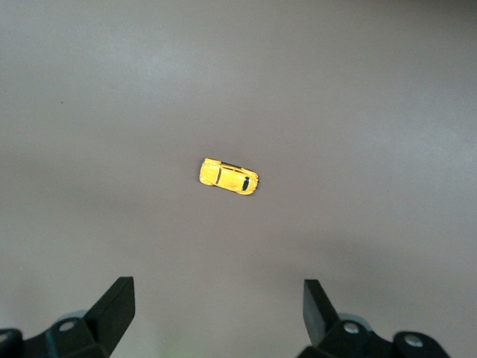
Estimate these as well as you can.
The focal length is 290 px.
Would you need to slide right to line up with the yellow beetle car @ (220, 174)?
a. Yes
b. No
b. No
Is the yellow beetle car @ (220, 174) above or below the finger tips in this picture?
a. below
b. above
b. above
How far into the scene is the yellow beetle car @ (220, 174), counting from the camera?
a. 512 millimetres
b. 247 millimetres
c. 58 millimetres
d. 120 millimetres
a. 512 millimetres
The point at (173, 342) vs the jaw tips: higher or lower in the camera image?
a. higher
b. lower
b. lower
